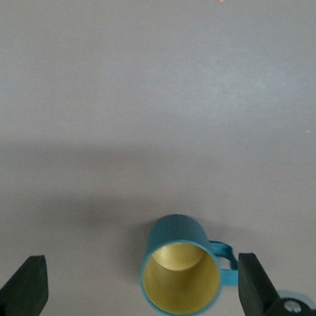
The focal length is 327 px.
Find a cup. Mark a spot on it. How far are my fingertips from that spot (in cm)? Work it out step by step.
Where the fingertips would meet: at (143, 260), depth ≈ 16.4 cm
Cup: at (181, 277), depth ≈ 38.8 cm
Ahead = object depth − fingertip depth = 38.8 − 16.4 = 22.4 cm
Right of the fingertips ≈ 3.1 cm
Down from the fingertips ≈ 10.2 cm
Distance = √(ahead² + right² + down²) = √(22.4² + 3.1² + 10.2²) = 24.8 cm
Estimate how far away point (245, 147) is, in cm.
40.2
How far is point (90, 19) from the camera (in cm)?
39.4
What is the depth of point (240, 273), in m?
0.143
